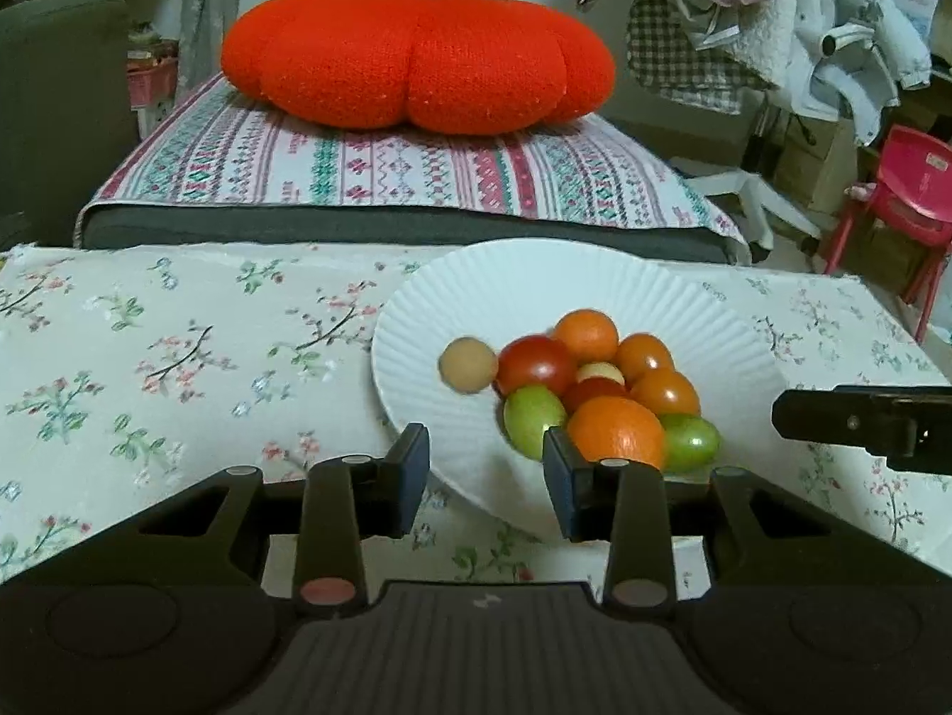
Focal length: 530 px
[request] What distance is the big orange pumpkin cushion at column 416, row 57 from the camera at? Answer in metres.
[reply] 0.343 metres
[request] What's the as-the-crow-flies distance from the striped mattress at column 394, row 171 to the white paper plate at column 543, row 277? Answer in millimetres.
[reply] 142 millimetres
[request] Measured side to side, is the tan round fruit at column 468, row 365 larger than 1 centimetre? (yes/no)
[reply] yes
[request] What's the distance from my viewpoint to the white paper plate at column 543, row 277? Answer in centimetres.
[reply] 32.2 centimetres
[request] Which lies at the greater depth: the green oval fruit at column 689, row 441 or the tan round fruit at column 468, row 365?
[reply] the tan round fruit
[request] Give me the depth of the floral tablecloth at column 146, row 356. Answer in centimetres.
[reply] 24.4 centimetres
